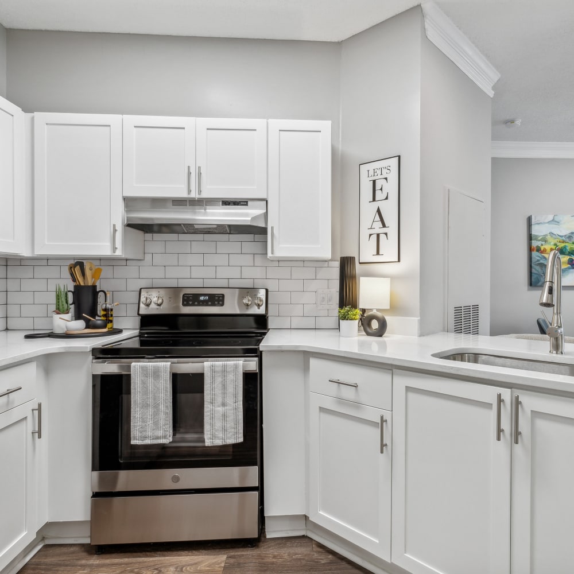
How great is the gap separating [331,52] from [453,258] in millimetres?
1510

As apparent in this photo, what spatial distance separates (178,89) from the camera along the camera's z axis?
8.09ft

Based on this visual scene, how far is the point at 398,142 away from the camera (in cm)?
226

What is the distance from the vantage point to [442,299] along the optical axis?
94.0 inches

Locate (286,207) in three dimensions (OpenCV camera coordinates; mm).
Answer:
(-5, -448, 2238)

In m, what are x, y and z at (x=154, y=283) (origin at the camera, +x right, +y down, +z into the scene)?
(-0.83, -0.02, 2.47)

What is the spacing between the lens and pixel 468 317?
8.59ft

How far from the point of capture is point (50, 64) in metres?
2.41

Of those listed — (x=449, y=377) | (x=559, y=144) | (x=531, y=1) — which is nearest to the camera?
(x=449, y=377)

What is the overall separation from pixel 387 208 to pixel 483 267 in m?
1.01

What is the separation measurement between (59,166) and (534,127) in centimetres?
424

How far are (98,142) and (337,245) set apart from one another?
59.0 inches

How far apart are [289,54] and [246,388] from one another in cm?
206

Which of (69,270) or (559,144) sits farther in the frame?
(559,144)

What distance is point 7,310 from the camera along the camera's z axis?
2400 mm

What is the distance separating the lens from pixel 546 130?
4.06 m

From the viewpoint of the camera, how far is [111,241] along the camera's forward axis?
85.2 inches

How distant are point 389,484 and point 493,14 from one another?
253 centimetres

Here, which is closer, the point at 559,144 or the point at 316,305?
the point at 316,305

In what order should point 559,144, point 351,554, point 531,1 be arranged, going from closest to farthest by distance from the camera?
point 351,554, point 531,1, point 559,144

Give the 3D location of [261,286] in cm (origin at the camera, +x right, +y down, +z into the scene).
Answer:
(-16, 0, 251)

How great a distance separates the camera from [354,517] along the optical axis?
5.58ft

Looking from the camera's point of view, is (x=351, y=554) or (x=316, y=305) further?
(x=316, y=305)
